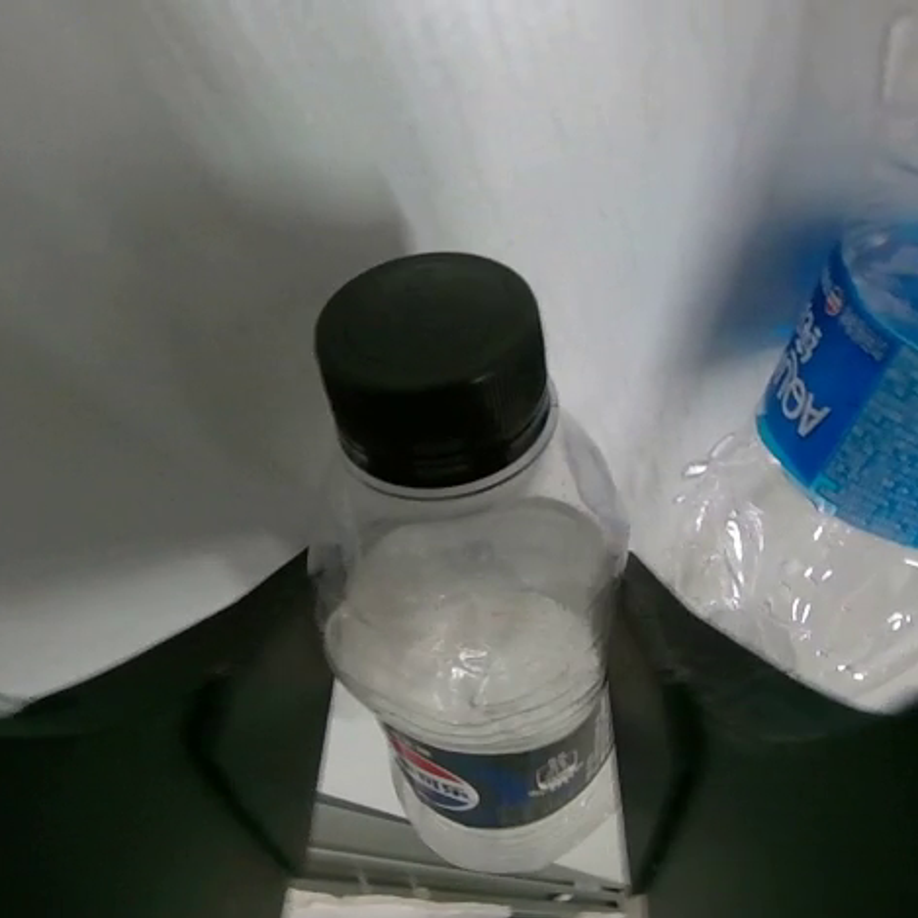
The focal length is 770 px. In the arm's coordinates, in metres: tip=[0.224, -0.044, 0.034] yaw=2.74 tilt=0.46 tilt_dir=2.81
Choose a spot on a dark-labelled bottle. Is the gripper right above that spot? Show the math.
Dark-labelled bottle: at (466, 666)
Going straight down, the gripper lands at: (472, 563)
Offset right in the picture ≈ -0.013 m
Offset up in the picture ≈ 0.021 m (as if seen from straight overhead; perspective puts the point's pixel below the landing spot)
Picture right, in the arm's axes = (cos(yaw), sin(yaw)) = (cos(2.74), sin(2.74)) = (-0.920, 0.391)
Picture up, in the arm's axes = (-sin(yaw), cos(yaw)) = (-0.391, -0.920)
Move = offset right × picture right + offset up × picture up = -0.013 × (-0.920, 0.391) + 0.021 × (-0.391, -0.920) = (0.004, -0.024) m
Goal = tip + move = (0.224, -0.044) + (0.004, -0.024) = (0.228, -0.068) m
Length of the move = √(0.004² + (-0.024)²) = 0.024 m
Lined up (within 0.02 m)? 0.024 ≥ 0.02, so no
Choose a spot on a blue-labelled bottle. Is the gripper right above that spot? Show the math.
Blue-labelled bottle: at (917, 392)
Going straight down, the gripper lands at: (472, 563)
Offset right in the picture ≈ 0.073 m
Offset up in the picture ≈ 0.034 m
Picture right, in the arm's axes = (cos(yaw), sin(yaw)) = (cos(2.74), sin(2.74)) = (-0.920, 0.391)
Picture up, in the arm's axes = (-sin(yaw), cos(yaw)) = (-0.391, -0.920)
Move = offset right × picture right + offset up × picture up = 0.073 × (-0.920, 0.391) + 0.034 × (-0.391, -0.920) = (-0.080, -0.003) m
Goal = tip + move = (0.224, -0.044) + (-0.080, -0.003) = (0.144, -0.047) m
Length of the move = √((-0.080)² + (-0.003)²) = 0.080 m
Lined up (within 0.02 m)? 0.080 ≥ 0.02, so no
